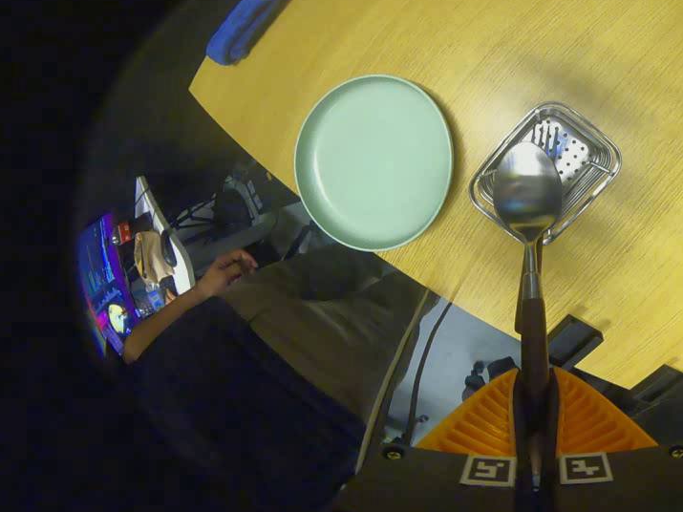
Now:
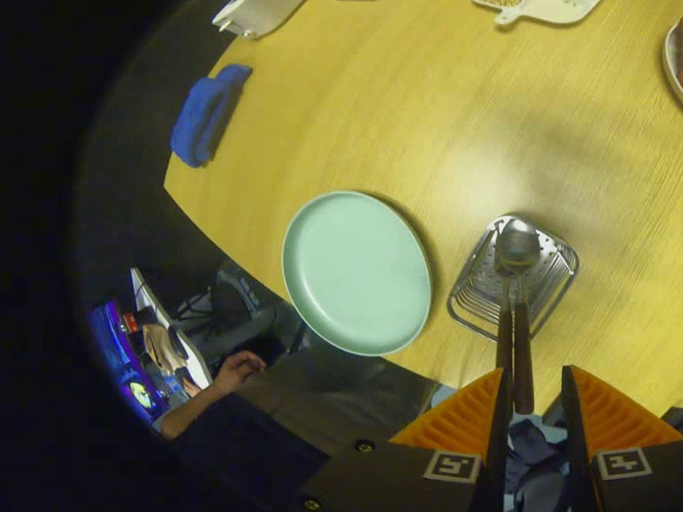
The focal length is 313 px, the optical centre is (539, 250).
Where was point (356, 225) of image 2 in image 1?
[385, 111]
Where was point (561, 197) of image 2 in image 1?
[603, 111]
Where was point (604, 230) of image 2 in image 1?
[639, 154]
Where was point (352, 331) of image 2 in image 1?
[352, 222]
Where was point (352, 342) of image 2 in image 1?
[351, 234]
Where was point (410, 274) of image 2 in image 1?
[428, 166]
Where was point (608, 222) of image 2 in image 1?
[645, 146]
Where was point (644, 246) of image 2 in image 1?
[676, 180]
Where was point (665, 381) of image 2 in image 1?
[663, 331]
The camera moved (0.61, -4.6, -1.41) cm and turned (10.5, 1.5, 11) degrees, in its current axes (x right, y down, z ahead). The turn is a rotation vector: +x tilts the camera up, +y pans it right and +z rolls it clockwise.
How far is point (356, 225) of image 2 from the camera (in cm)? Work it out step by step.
Same point in image 1: (385, 111)
Lens distortion: too large to triangulate
Depth: about 30.0 cm
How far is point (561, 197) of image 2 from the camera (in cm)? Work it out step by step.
Same point in image 1: (603, 111)
Lens distortion: too large to triangulate
Depth: about 30.3 cm
